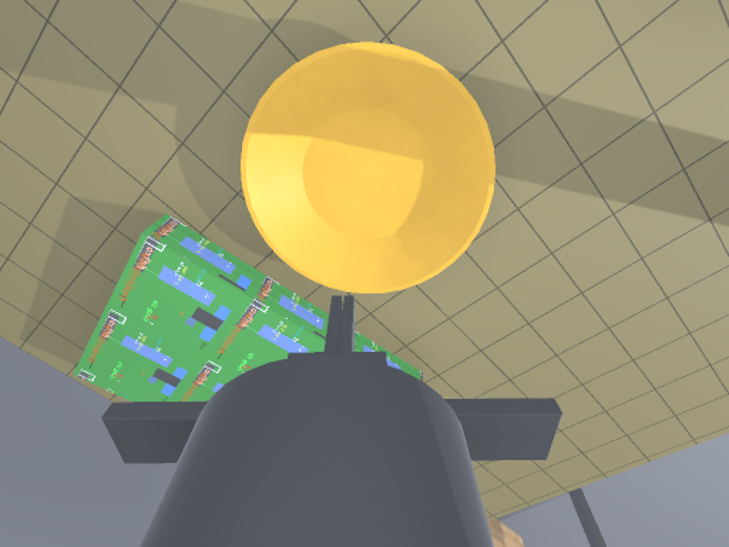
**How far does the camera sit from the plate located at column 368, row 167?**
22.8 cm

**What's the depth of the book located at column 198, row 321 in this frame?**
26.3 cm

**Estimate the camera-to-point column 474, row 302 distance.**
27.9 cm

